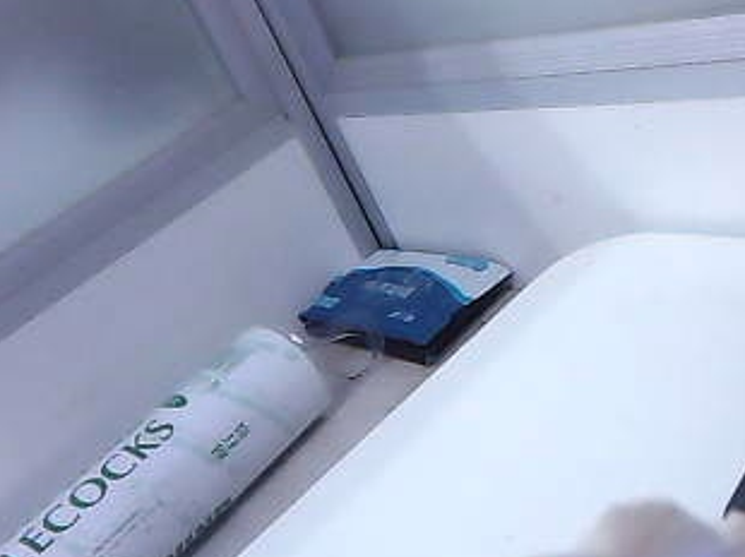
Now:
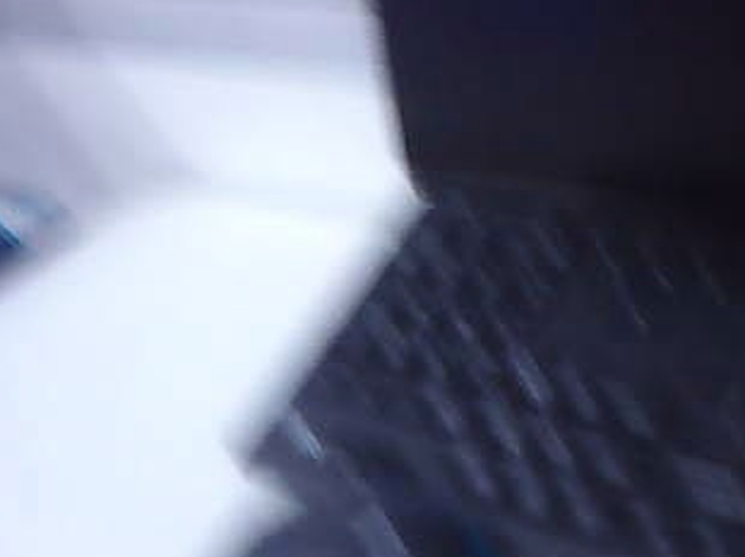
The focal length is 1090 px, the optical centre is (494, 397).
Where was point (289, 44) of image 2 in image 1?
[725, 62]
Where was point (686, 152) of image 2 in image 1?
out of view
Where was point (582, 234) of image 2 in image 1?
out of view
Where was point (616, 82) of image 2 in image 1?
out of view
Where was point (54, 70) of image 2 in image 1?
[487, 127]
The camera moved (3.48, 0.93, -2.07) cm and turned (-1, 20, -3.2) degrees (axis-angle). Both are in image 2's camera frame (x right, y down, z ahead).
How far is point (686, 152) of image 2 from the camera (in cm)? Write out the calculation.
Same point in image 1: out of view, so can't triangulate
Estimated depth ~ 33.7 cm
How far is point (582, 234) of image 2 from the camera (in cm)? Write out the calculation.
Same point in image 1: out of view, so can't triangulate
Estimated depth ~ 40.1 cm
